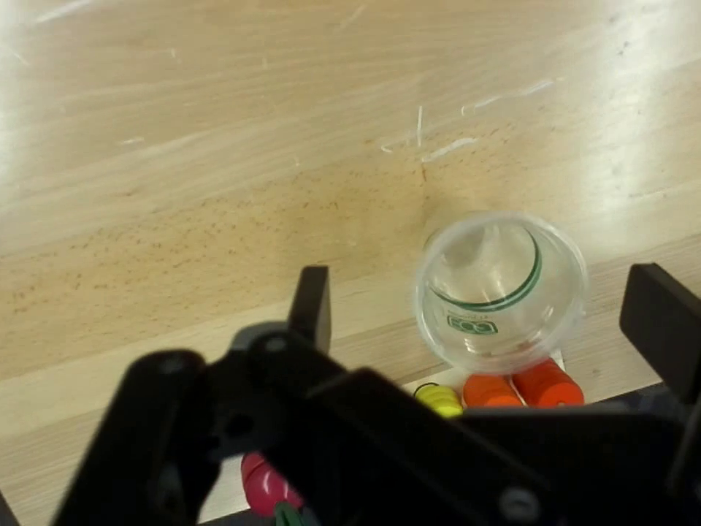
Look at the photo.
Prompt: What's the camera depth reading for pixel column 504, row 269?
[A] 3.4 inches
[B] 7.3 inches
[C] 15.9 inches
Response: C

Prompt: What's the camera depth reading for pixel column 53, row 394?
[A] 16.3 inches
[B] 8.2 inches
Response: A

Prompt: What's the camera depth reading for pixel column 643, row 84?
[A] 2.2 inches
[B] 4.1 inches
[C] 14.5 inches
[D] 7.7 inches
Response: C

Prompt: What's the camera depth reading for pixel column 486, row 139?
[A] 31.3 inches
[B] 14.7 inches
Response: B

